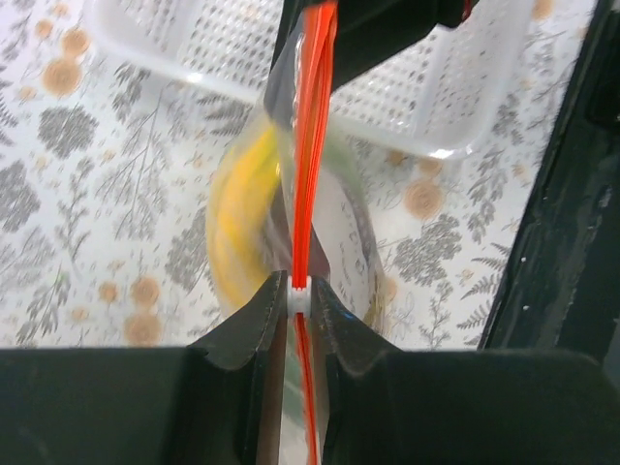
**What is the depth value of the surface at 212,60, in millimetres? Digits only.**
412

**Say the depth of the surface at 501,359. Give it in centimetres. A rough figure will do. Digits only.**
3

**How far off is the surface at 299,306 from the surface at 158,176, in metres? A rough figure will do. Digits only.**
0.32

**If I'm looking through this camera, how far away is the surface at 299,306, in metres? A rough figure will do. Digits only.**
0.14

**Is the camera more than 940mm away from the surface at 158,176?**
no

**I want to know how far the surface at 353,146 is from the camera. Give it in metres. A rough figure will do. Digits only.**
0.41

